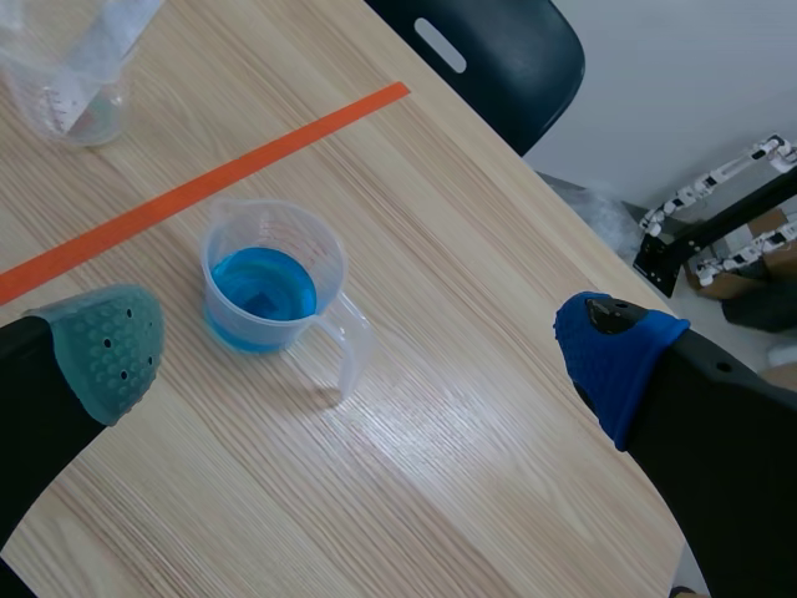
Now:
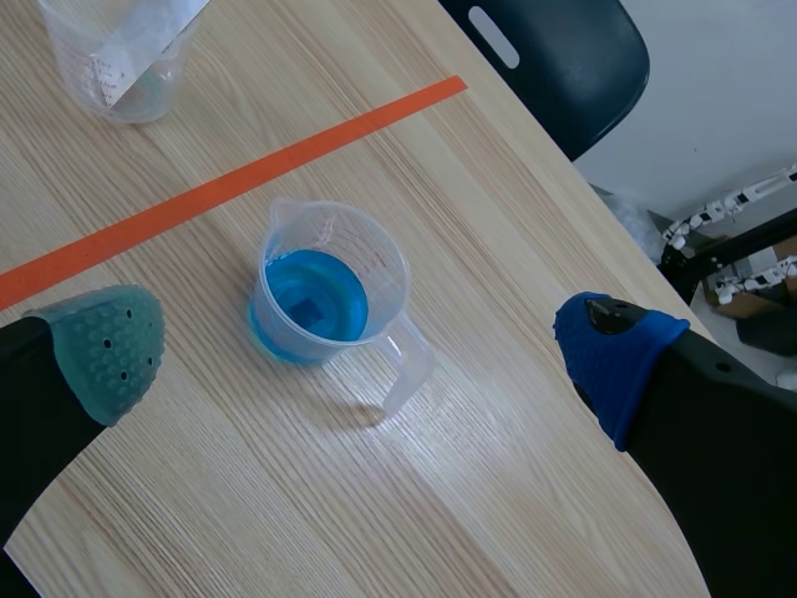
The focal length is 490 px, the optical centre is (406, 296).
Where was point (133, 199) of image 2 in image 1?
[92, 215]
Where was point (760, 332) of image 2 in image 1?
[745, 310]
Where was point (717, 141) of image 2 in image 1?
[679, 128]
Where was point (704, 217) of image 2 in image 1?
[676, 203]
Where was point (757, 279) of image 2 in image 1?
[735, 258]
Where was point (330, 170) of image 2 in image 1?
[279, 176]
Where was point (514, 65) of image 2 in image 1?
[462, 70]
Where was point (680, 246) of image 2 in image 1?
[657, 232]
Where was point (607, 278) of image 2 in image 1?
[558, 258]
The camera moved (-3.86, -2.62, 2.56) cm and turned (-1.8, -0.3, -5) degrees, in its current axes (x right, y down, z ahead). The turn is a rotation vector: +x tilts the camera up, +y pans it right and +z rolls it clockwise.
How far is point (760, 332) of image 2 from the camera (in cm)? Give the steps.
Match in image 1: (745, 310)
Lens distortion: small
With the camera's turn undone = (745, 310) rotated by (1.8, 0.3, 5) degrees = (746, 324)
Shift in x = 746 - 760 = -14 px
Pixels from centre = 746 - 406 = 340 px
Depth = (focal length * move right - pixels from centre * move ahead) / shift = (490 * (-3.86) - 340 * 2.56) / (-14) = (-1891.4 - 870.4) / (-14) = -2761.8 / (-14) = 197.3 cm
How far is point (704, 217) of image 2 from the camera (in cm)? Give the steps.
Match in image 1: (676, 203)
Lens distortion: small
With the camera's turn undone = (676, 203) rotated by (1.8, 0.3, 5) degrees = (689, 211)
Shift in x = 689 - 704 = -15 px
Pixels from centre = 689 - 406 = 283 px
Depth = (focal length * move right - pixels from centre * move ahead) / shift = (490 * (-3.86) - 283 * 2.56) / (-15) = (-1891.4 - 724.48) / (-15) = -2615.88 / (-15) = 174.4 cm
